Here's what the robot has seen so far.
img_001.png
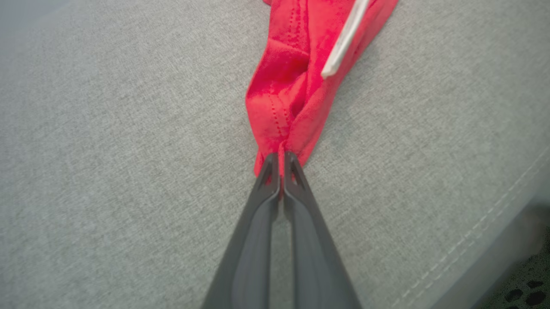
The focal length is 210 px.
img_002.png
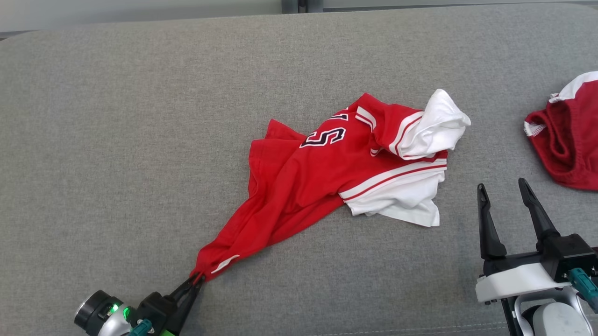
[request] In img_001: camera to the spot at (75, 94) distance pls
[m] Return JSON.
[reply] {"value_m": 0.144}
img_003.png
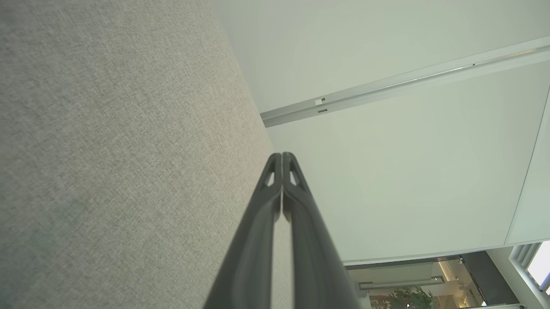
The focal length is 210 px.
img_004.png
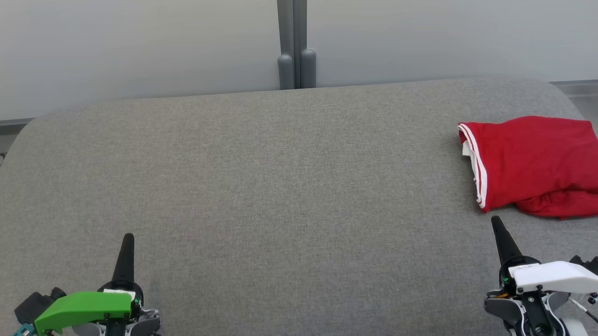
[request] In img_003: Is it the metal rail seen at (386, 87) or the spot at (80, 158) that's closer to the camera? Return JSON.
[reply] {"value": "spot at (80, 158)"}
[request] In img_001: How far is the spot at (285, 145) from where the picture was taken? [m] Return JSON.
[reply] {"value_m": 0.100}
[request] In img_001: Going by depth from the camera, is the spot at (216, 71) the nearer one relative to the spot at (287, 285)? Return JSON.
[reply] {"value": false}
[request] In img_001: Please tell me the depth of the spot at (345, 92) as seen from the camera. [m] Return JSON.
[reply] {"value_m": 0.121}
